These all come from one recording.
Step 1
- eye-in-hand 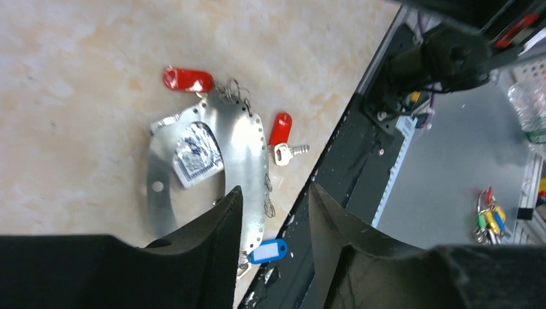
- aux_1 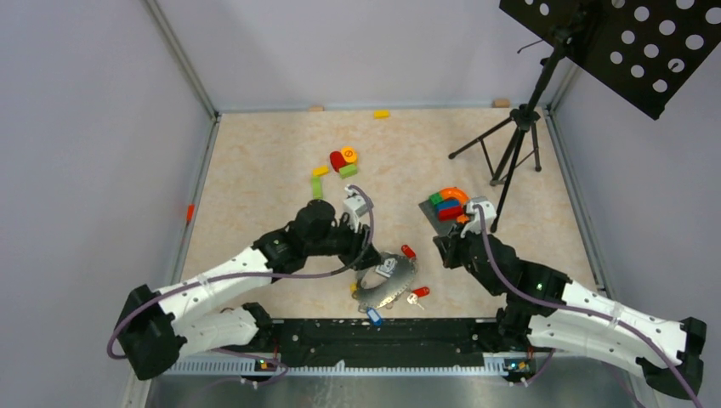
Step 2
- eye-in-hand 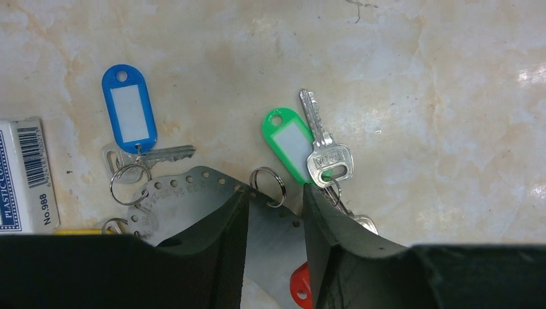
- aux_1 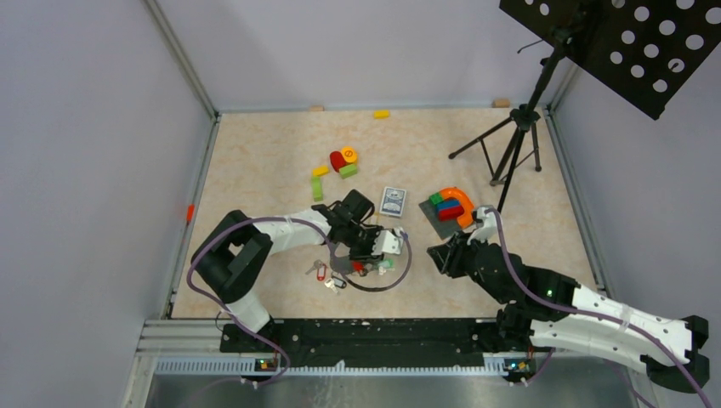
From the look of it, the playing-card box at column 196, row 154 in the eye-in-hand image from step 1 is 10.1 in from the camera.
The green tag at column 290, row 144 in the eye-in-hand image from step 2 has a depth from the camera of 5.8 in.
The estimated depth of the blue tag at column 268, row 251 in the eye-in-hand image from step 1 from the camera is 11.9 in.
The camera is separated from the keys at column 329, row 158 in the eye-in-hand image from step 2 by 6.0 in.
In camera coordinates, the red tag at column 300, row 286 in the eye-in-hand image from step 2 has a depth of 6.4 in.
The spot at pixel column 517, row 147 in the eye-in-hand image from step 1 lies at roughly 25.7 in from the camera.
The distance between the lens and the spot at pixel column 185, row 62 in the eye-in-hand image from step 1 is 11.0 in.
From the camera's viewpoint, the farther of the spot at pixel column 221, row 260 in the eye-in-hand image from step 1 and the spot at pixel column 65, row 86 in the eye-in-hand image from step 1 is the spot at pixel column 65, row 86 in the eye-in-hand image from step 1.
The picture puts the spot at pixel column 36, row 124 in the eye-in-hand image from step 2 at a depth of 6.1 in.
